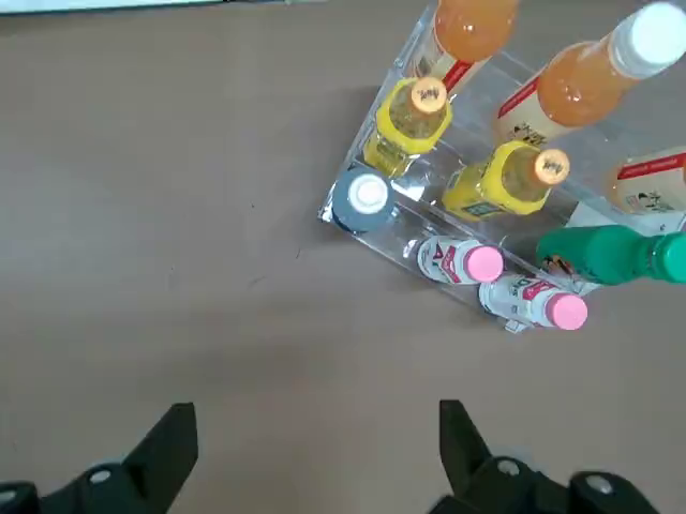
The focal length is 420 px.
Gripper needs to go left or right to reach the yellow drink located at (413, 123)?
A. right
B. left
A
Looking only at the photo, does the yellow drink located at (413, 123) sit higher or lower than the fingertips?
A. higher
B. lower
A
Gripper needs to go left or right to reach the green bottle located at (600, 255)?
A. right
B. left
A
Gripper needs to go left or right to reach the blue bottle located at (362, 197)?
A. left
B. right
B
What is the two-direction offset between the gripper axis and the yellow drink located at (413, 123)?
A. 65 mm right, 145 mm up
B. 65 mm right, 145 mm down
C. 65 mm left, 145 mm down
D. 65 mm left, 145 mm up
A
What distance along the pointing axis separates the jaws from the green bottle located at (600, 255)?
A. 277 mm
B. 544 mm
A
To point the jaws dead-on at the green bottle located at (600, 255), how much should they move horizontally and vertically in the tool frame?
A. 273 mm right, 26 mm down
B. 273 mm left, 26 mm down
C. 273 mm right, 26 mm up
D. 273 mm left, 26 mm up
C
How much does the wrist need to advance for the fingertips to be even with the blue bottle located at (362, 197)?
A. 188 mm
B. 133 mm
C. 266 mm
C
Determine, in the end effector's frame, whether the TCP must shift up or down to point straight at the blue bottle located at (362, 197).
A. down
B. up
B
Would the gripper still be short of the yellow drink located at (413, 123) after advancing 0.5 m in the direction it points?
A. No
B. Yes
A
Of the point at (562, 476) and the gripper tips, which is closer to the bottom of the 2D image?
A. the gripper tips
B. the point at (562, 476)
B
